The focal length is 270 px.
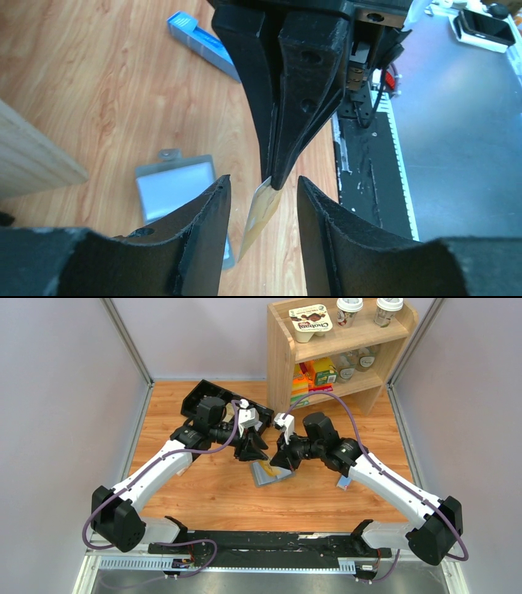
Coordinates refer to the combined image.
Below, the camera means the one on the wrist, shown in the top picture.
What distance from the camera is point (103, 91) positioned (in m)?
0.415

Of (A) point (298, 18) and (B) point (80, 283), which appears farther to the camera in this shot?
(A) point (298, 18)

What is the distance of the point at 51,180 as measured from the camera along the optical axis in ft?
1.063

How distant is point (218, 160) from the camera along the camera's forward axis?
410mm

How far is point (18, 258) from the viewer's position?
1.22 inches

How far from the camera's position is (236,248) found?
36.3 centimetres

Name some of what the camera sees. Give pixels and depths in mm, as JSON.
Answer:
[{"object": "tan credit card", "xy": [261, 213], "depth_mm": 182}, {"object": "slim blue-and-white packet", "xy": [203, 42], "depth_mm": 454}]

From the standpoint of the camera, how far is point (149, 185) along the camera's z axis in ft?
1.100

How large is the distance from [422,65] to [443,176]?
0.872ft

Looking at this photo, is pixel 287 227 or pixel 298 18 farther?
pixel 287 227

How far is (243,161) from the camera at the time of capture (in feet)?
1.369

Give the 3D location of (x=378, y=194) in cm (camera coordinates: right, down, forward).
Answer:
(18.5, 7.2, 43.7)

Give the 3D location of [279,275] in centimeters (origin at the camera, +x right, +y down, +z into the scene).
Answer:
(1.8, 17.1, 36.1)

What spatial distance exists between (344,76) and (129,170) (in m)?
0.342

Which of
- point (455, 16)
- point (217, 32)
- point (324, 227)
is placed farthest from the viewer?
point (455, 16)

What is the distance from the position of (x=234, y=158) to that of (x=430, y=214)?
1.125ft

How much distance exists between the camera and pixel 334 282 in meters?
0.069

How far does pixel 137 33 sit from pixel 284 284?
48.2 cm
